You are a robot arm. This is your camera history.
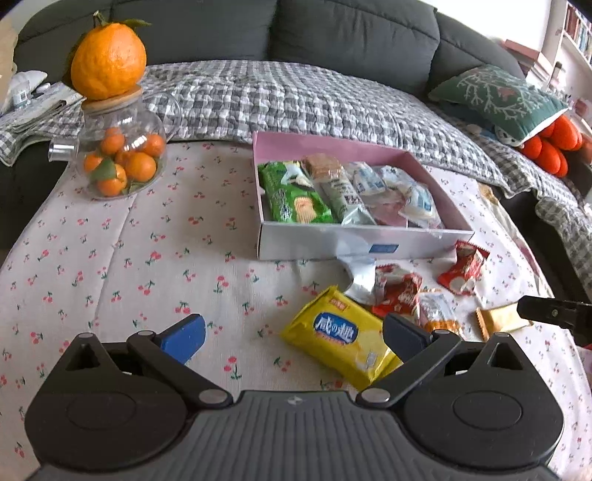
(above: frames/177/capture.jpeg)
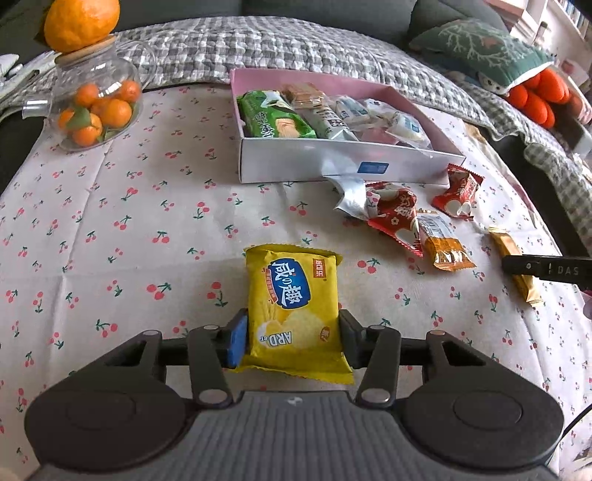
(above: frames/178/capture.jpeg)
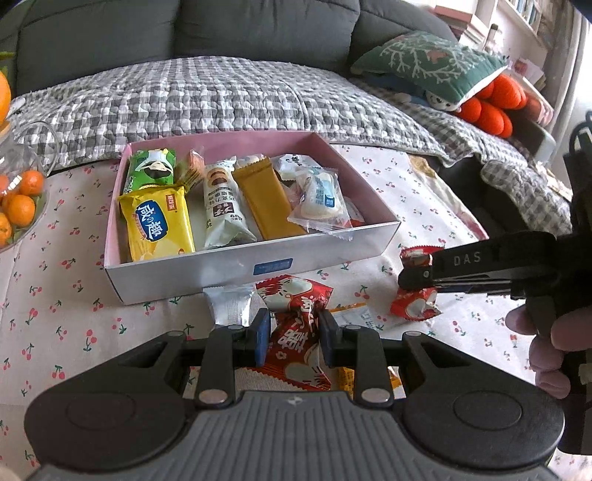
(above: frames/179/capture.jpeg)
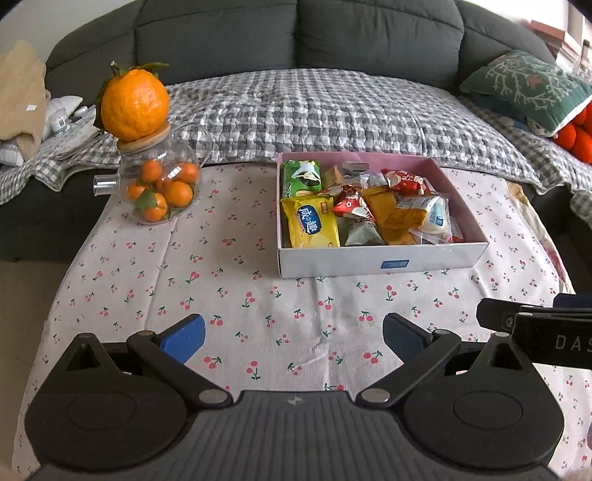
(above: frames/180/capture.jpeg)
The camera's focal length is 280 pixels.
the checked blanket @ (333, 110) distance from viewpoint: 433 millimeters
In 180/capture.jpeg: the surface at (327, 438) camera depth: 47 millimeters
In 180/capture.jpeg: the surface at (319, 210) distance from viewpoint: 295 millimeters
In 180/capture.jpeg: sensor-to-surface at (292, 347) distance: 241 millimeters
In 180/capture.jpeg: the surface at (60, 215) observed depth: 490 millimeters
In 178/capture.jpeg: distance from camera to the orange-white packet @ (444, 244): 201 millimeters
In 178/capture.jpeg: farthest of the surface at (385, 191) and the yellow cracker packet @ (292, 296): the surface at (385, 191)
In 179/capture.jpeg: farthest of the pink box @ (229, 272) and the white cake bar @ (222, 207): the white cake bar
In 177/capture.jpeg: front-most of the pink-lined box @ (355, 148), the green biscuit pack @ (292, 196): the green biscuit pack
